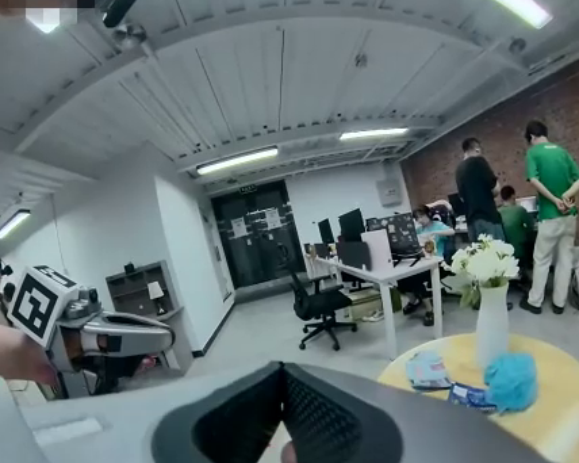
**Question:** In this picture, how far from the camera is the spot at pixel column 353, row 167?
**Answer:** From the lens, the spot at pixel column 353, row 167 is about 4.93 meters away.

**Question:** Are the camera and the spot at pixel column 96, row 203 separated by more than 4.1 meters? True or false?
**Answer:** false

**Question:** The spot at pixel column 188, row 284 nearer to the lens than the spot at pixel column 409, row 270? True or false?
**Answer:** false

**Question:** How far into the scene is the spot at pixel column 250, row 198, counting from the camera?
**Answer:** The distance from the camera to the spot at pixel column 250, row 198 is 4.85 meters.

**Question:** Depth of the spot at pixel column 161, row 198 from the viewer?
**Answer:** The scene depth at the spot at pixel column 161, row 198 is 2.33 meters.

